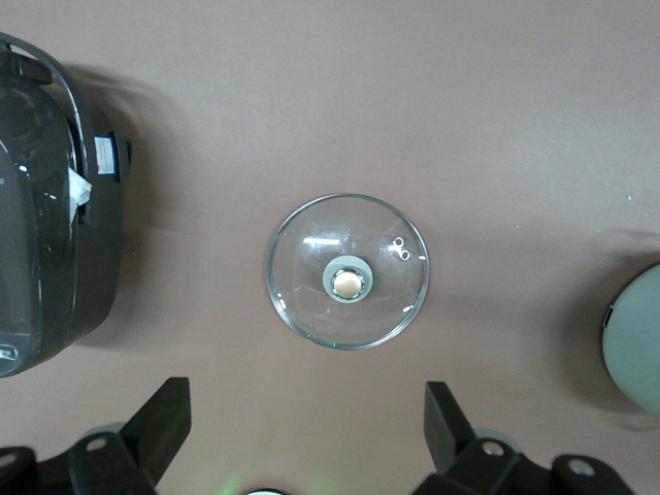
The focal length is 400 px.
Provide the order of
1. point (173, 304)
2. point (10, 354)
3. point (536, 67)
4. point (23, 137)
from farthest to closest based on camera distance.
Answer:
point (173, 304) → point (536, 67) → point (10, 354) → point (23, 137)

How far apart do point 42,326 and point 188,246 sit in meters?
0.211

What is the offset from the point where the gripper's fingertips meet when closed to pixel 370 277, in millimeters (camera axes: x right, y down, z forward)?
(64, -25, 412)

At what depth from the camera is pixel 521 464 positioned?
0.102 metres

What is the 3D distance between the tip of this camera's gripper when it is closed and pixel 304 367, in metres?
0.488

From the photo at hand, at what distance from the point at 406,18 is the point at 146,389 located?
2.241 feet

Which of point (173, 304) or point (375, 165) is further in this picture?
point (173, 304)

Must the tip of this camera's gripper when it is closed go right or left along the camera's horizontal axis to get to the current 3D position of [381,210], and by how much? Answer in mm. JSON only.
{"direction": "right", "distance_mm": 79}

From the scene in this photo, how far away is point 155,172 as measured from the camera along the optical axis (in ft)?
1.901

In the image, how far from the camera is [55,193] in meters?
0.421

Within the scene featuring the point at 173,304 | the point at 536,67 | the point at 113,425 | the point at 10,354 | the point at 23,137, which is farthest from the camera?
the point at 113,425

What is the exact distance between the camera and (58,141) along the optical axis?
0.423 m

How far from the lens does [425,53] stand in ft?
1.756

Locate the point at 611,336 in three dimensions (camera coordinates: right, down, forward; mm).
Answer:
(405, 123, 577)

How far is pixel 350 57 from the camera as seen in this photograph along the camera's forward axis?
539 millimetres

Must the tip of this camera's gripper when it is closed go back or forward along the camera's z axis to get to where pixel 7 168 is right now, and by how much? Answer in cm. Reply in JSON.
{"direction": "forward", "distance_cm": 22.9}

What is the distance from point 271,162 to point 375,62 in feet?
0.648

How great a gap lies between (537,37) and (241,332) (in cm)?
59.4

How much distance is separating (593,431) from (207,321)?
25.36 inches

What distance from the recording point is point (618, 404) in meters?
0.630

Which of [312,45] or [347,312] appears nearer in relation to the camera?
[312,45]

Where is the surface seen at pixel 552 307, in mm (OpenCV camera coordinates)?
(332, 85, 602)

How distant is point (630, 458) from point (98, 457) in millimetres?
824

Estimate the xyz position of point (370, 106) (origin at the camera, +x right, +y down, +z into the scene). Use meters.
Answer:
(0.052, -0.201, 0.552)

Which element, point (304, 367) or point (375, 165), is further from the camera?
point (304, 367)

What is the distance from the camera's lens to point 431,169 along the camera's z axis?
56.7 cm

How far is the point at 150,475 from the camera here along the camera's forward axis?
0.398 ft
